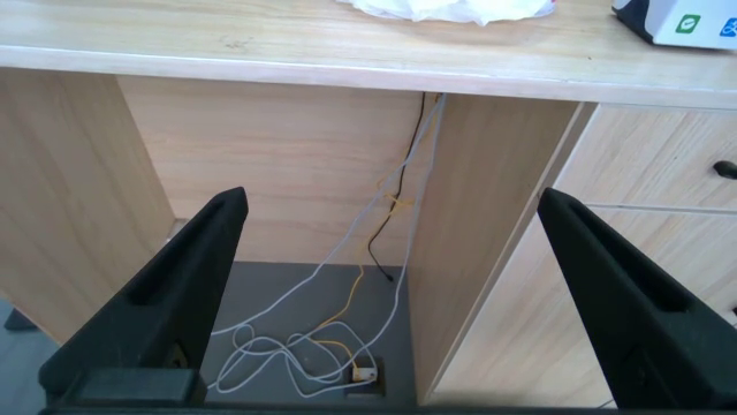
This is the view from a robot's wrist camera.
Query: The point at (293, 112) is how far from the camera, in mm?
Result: about 939 millimeters
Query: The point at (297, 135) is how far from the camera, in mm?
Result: about 987 millimeters
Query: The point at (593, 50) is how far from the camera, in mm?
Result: about 381 millimeters
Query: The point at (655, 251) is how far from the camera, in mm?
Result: about 514 millimeters
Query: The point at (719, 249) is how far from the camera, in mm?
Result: about 512 millimeters
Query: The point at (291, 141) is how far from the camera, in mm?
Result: about 999 millimeters
